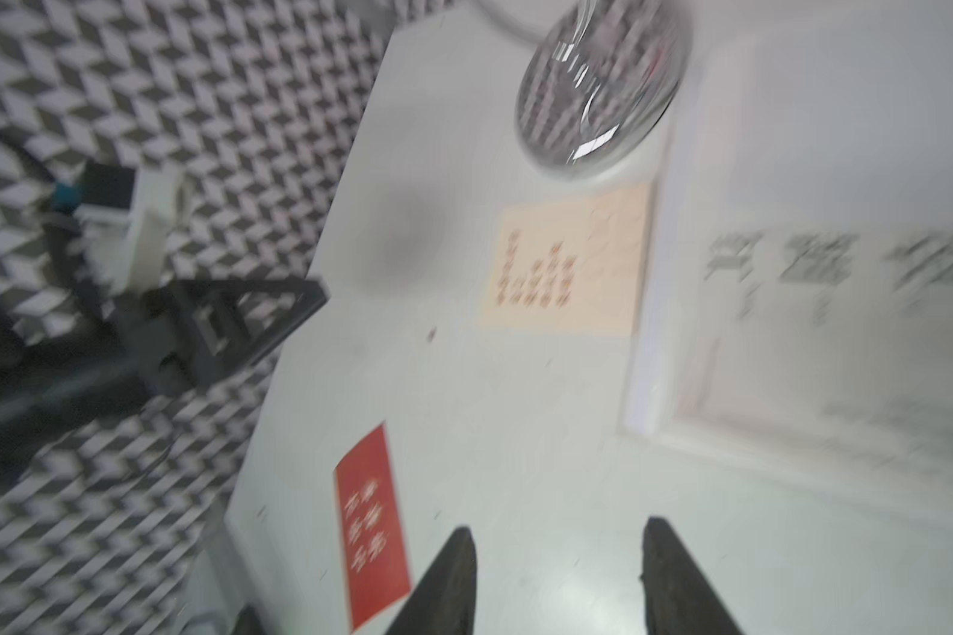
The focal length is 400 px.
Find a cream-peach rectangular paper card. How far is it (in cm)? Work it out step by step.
Pixel: (571, 247)
Edge pixels: (559, 330), (570, 200)
Apparent size = √((570 − 559)² + (330 − 200)²) = 130 px
Physical size ≈ 9.6 cm
Depth = focal length × physical size ÷ apparent size = 400 × 9.6 ÷ 130 = 29.5 cm
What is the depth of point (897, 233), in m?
0.190
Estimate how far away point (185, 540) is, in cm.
57.1
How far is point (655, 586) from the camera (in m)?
0.082
